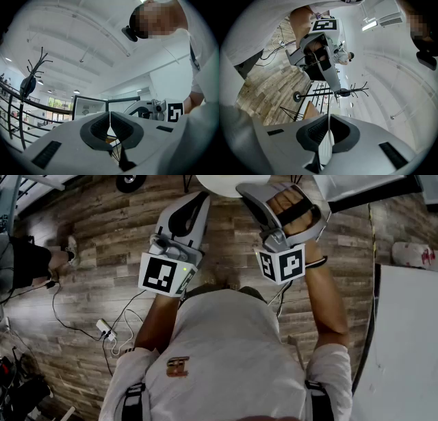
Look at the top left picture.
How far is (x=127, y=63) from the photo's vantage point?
8.770ft

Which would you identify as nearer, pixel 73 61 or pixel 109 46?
pixel 109 46

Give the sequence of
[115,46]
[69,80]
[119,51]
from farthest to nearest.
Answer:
[69,80] → [119,51] → [115,46]

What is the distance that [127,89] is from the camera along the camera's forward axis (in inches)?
168.69

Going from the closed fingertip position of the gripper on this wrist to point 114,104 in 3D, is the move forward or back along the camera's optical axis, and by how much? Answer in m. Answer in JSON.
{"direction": "forward", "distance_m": 0.567}

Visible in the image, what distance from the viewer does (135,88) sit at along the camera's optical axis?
3.935 m

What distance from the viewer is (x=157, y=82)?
1.865 meters

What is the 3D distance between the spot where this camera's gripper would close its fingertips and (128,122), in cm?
5.1

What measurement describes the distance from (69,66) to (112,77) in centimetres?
344.5

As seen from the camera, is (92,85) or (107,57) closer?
(107,57)

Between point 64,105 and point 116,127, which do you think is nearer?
point 116,127

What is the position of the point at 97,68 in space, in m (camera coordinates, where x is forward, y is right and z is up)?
(3.771, -0.938, 1.440)

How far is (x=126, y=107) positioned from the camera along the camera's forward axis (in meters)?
0.610

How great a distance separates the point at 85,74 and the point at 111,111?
4363 mm

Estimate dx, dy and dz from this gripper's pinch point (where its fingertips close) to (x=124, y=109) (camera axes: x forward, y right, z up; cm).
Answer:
(50.9, 17.2, -22.8)

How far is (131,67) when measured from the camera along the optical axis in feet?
8.031

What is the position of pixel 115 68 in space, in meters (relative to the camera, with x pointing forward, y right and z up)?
(3.283, 0.365, 1.240)

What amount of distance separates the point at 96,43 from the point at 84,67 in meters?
2.012

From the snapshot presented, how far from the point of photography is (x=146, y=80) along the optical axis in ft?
11.461

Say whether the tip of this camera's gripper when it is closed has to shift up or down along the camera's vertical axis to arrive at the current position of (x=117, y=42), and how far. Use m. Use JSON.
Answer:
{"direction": "up", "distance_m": 2.126}

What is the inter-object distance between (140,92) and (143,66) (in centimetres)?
265.0

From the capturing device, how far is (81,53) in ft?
8.172

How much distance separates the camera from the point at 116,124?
0.277ft

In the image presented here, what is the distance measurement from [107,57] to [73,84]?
451.6 centimetres

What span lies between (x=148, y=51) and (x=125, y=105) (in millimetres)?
2856

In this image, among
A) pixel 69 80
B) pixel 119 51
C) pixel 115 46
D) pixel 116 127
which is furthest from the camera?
pixel 69 80

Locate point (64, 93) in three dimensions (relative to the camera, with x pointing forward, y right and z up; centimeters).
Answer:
(512.3, -563.9, -81.2)
